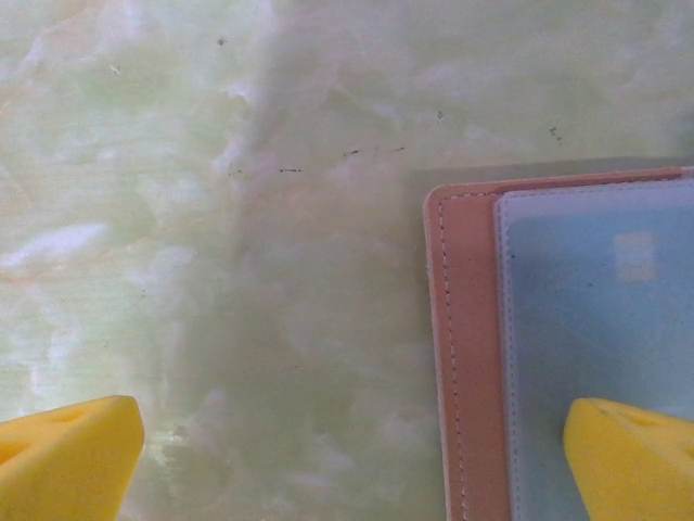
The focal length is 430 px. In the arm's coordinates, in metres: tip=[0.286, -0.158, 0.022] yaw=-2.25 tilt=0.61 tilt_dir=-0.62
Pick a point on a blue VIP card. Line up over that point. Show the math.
Blue VIP card: at (596, 259)
Going straight down, the gripper lands at: (353, 385)
Error right in the picture ≈ 0.055 m
Error up in the picture ≈ 0.031 m
Picture right, in the arm's axes = (cos(yaw), sin(yaw)) = (cos(-2.25), sin(-2.25)) = (-0.628, -0.778)
Picture up, in the arm's axes = (-sin(yaw), cos(yaw)) = (0.778, -0.628)
Move = error right · picture right + error up · picture up = 0.055 · (-0.628, -0.778) + 0.031 · (0.778, -0.628) = (-0.010, -0.062) m
New position = tip + move = (0.286, -0.158) + (-0.010, -0.062) = (0.276, -0.220) m
Length of the move = √((-0.010)² + (-0.062)²) = 0.063 m
Lined up before the move (within 0.02 m)? 0.063 ≥ 0.02, so no
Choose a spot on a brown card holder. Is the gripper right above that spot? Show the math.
Brown card holder: at (459, 211)
Going straight down, the gripper lands at: (353, 385)
Error right in the picture ≈ 0.025 m
Error up in the picture ≈ 0.042 m
Picture right, in the arm's axes = (cos(yaw), sin(yaw)) = (cos(-2.25), sin(-2.25)) = (-0.628, -0.778)
Picture up, in the arm's axes = (-sin(yaw), cos(yaw)) = (0.778, -0.628)
Move = error right · picture right + error up · picture up = 0.025 · (-0.628, -0.778) + 0.042 · (0.778, -0.628) = (0.017, -0.046) m
New position = tip + move = (0.286, -0.158) + (0.017, -0.046) = (0.303, -0.204) m
Length of the move = √(0.017² + (-0.046)²) = 0.049 m
Lined up (within 0.02 m)? 0.049 ≥ 0.02, so no
